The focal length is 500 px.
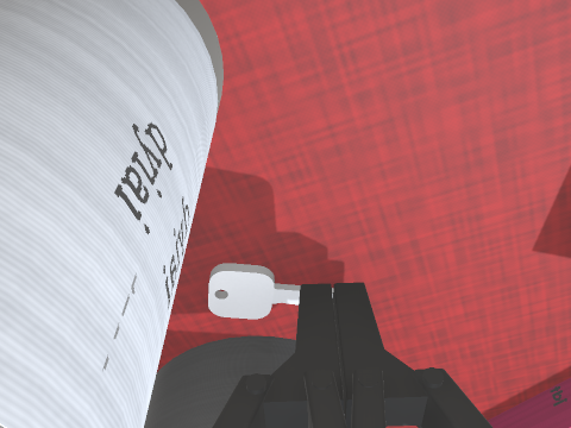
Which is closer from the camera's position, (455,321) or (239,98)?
(239,98)

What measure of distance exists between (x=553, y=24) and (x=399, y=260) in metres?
0.07

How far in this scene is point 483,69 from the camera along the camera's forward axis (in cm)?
11.6

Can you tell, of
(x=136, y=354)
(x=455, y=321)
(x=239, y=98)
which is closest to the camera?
(x=136, y=354)

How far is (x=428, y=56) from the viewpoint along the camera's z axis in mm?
114

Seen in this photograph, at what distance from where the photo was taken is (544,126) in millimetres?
124

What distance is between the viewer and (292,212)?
5.45 inches

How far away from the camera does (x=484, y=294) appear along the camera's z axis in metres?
0.16

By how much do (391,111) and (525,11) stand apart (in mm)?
36

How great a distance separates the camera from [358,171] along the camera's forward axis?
0.431 feet

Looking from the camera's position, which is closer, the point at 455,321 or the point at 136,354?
the point at 136,354

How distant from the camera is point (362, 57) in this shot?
114 millimetres

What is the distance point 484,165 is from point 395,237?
32mm

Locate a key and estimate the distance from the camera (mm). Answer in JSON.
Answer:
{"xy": [246, 291], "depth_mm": 151}

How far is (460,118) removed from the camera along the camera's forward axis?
0.403 feet

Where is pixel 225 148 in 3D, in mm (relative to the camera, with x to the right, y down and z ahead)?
(-15, -17, 127)

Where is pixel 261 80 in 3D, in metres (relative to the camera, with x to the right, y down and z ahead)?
(-0.006, -0.031, 0.117)

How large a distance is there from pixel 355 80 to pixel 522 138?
0.155ft
